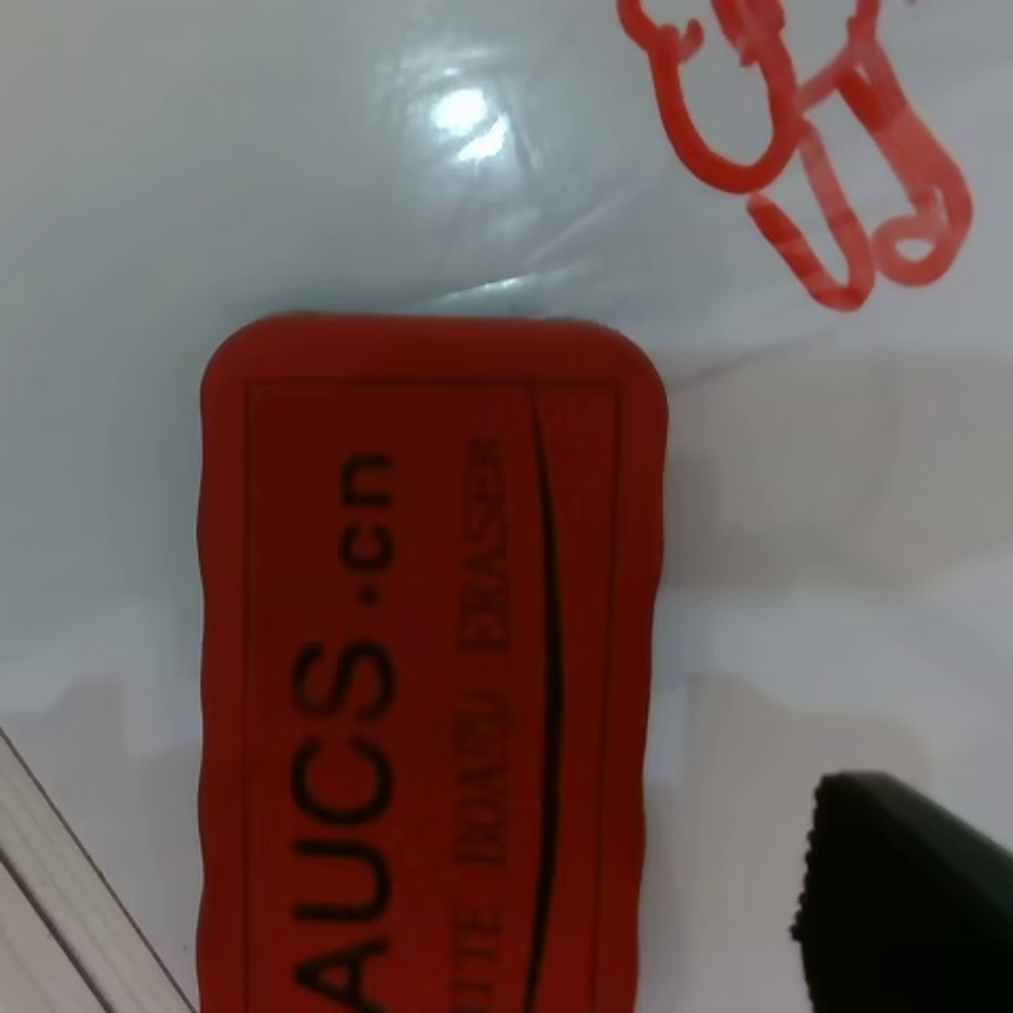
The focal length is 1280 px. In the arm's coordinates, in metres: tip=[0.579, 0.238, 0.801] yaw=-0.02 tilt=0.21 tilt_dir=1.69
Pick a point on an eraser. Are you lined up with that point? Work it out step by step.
Eraser: at (431, 657)
Going straight down, the gripper lands at: (384, 695)
Offset right in the picture ≈ 0.006 m
Offset up in the picture ≈ 0.004 m
Picture right, in the arm's axes = (cos(yaw), sin(yaw)) = (cos(-0.02), sin(-0.02)) = (1.000, -0.020)
Picture up, in the arm's axes = (-sin(yaw), cos(yaw)) = (0.020, 1.000)
Move = offset right * picture right + offset up * picture up = 0.006 * (1.000, -0.020) + 0.004 * (0.020, 1.000) = (0.006, 0.004) m
New position = tip + move = (0.579, 0.238) + (0.006, 0.004) = (0.585, 0.242) m
Length of the move = sqrt(0.006^2 + 0.004^2) = 0.007 m
Lined up (within 0.02 m)? 0.007 < 0.02, so yes
